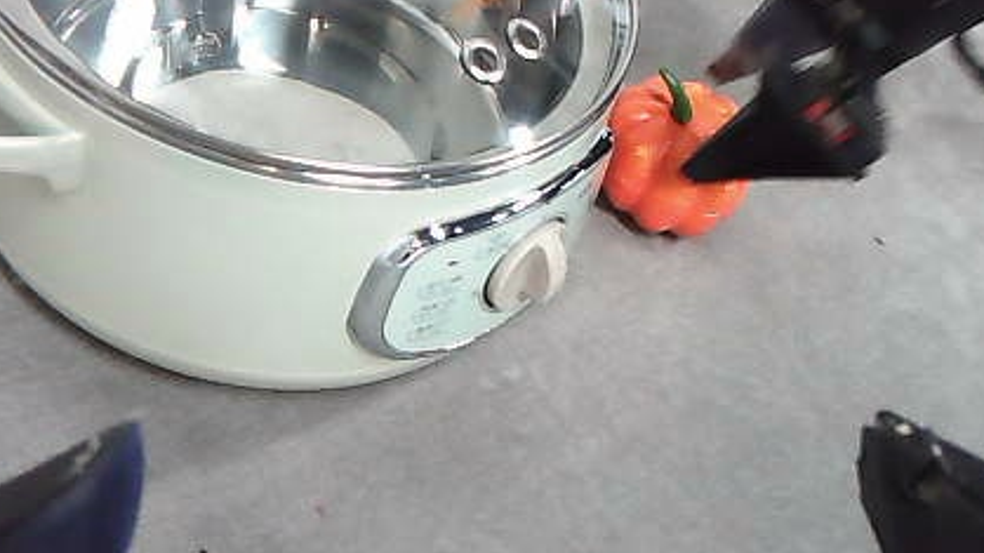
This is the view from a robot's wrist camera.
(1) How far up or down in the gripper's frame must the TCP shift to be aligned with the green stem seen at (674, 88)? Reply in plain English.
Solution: The TCP, moving up or down in the end effector's frame to center on the green stem seen at (674, 88), needs to go 1.5in down.
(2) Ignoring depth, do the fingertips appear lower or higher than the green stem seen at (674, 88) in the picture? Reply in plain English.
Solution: In the picture, the fingertips appear lower than the green stem seen at (674, 88).
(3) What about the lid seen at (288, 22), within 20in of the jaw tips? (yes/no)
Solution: yes
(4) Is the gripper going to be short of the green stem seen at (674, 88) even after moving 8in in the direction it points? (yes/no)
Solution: yes
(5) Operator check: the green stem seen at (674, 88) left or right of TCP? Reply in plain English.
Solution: To grasp the green stem seen at (674, 88), the jaws have to slide right.
